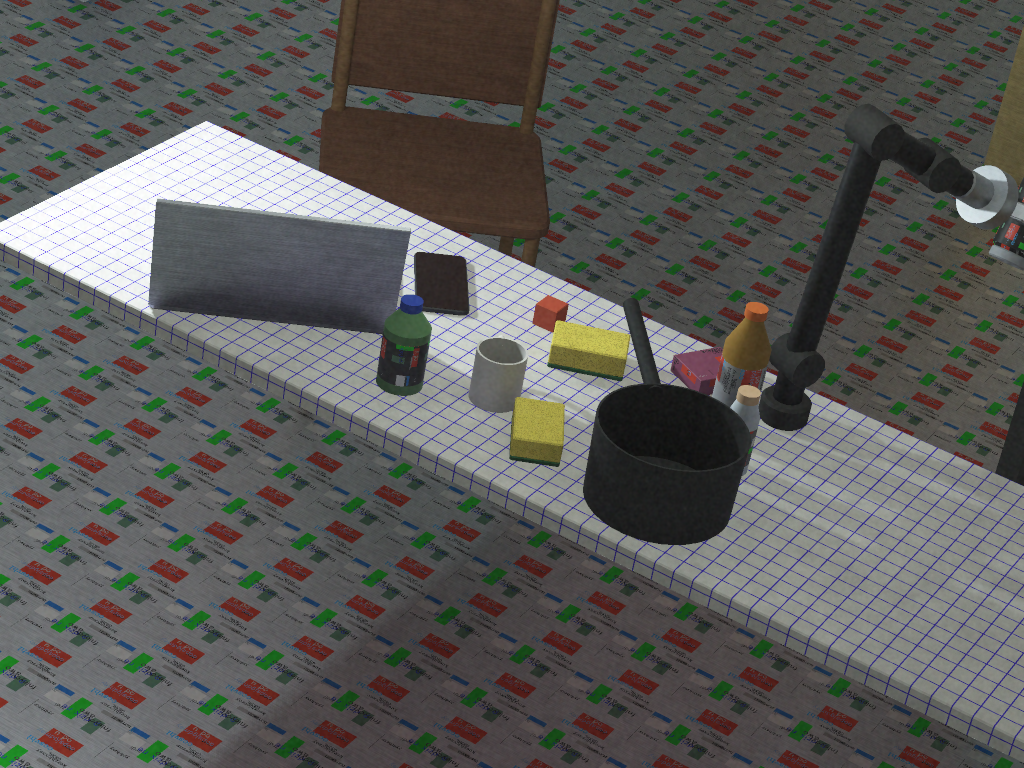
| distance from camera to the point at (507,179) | 4.91 metres |
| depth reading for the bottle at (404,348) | 3.36 metres |
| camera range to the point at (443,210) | 4.77 metres |
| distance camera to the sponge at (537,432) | 3.31 metres |
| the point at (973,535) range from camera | 3.33 metres |
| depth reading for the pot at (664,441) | 3.34 metres |
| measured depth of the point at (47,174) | 5.59 metres |
